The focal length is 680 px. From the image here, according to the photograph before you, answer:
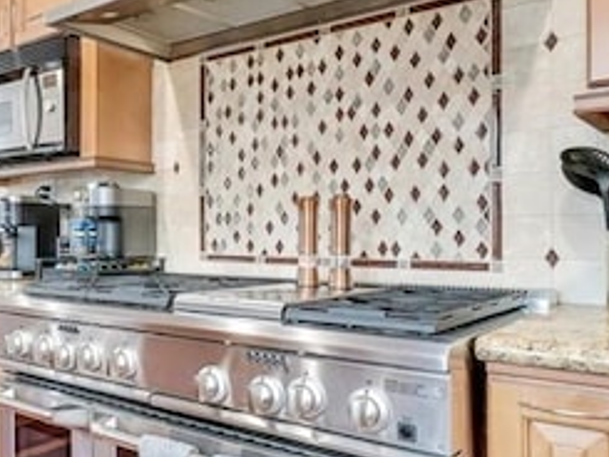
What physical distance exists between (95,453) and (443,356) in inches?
34.2

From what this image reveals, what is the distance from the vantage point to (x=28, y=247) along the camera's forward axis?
245 centimetres

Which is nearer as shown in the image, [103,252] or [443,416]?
[443,416]

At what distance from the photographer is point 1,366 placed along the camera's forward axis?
1822 mm

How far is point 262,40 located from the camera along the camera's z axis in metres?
2.25

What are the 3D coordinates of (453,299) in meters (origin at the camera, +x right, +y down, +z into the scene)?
(0.31, 0.16, 1.70)

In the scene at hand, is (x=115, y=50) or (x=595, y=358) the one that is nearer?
(x=595, y=358)

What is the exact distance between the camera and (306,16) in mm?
2124

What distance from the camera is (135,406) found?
5.06ft

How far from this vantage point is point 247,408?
4.50 feet

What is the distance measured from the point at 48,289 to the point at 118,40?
0.91 metres

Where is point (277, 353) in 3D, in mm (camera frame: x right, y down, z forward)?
(-65, 240, 1339)

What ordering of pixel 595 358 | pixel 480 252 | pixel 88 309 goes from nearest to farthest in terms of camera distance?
1. pixel 595 358
2. pixel 88 309
3. pixel 480 252

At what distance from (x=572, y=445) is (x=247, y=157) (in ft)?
4.46

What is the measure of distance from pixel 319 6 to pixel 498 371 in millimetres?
1238

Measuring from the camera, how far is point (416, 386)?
1.22m

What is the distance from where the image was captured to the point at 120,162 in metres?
2.35

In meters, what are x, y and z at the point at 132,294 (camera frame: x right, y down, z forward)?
(-0.43, 0.16, 1.64)

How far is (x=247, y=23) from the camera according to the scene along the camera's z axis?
218cm

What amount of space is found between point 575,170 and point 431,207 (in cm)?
36

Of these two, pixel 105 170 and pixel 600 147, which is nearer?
pixel 600 147

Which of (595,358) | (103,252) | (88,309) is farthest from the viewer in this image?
(103,252)

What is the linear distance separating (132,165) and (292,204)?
0.62m
